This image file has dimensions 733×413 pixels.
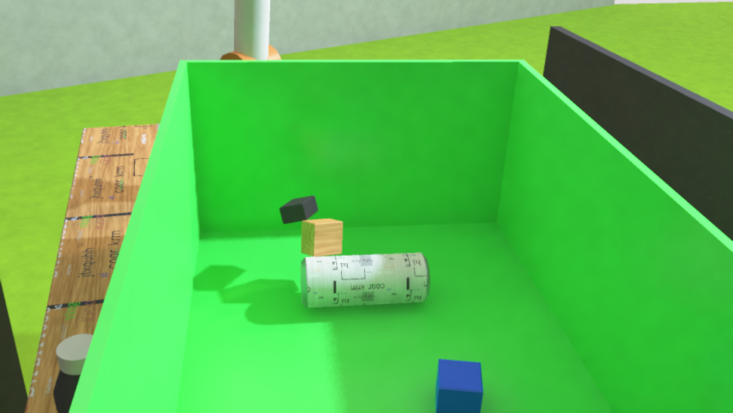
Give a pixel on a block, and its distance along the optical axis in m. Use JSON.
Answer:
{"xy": [458, 387], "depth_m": 0.615}

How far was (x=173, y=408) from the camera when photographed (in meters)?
0.611

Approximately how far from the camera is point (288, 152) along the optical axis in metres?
0.868

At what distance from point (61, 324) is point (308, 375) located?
265 mm

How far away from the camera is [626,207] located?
611 millimetres

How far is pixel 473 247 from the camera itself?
2.938 feet

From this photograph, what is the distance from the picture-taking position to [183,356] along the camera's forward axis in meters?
0.691

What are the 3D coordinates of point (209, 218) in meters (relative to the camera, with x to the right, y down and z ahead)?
(-0.195, 0.015, 0.895)

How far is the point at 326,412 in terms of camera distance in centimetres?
63.2

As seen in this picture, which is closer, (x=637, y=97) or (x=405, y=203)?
(x=405, y=203)

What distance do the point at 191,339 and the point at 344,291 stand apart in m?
0.160

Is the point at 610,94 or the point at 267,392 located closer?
the point at 267,392

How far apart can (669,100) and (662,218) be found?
55.8cm

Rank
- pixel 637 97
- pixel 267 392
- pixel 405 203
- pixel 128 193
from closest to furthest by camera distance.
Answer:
pixel 267 392
pixel 405 203
pixel 128 193
pixel 637 97

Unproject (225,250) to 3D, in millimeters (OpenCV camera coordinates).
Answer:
(-169, 53, 866)

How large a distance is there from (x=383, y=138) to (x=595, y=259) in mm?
311

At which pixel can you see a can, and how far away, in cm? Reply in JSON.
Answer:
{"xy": [364, 279], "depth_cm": 74.6}

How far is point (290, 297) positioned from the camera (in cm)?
78.5

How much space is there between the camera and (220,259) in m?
0.848
